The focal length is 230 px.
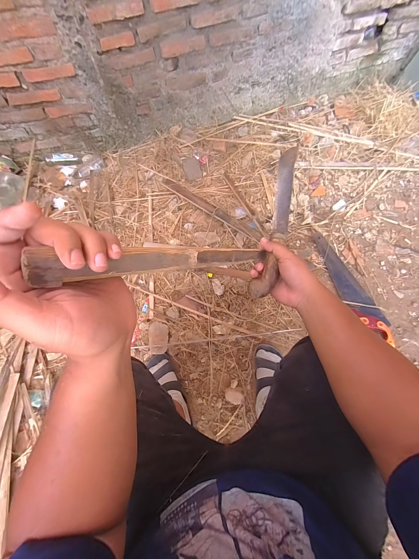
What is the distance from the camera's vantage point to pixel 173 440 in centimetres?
39.2

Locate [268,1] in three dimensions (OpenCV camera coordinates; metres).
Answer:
(0.288, -1.371, 1.130)

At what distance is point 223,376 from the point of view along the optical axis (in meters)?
0.78

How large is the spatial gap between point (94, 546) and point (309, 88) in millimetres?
2194

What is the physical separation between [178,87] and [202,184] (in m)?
0.61

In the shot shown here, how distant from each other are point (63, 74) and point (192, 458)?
5.117 ft

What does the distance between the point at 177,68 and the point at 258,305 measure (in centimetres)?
130.4

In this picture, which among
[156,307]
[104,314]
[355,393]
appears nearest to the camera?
[104,314]

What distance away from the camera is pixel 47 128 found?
1220 mm

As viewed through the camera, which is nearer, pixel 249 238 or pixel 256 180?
pixel 249 238

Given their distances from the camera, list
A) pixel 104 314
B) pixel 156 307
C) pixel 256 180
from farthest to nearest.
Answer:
pixel 256 180 → pixel 156 307 → pixel 104 314

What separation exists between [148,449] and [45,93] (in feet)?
5.08

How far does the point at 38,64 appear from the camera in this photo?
101.7 centimetres

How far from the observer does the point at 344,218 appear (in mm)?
1105

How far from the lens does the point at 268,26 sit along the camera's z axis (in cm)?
120.7

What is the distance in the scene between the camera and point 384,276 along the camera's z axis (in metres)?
0.96

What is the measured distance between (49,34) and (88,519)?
5.079 feet

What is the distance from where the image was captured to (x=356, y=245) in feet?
3.34

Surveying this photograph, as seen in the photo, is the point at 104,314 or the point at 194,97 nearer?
the point at 104,314

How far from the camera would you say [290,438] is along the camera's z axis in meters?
0.38

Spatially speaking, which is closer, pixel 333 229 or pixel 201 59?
pixel 333 229

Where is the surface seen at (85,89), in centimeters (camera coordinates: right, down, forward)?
(-60.1, -92.2, 111.2)

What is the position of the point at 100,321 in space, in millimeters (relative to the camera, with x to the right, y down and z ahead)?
(-81, 31, 171)
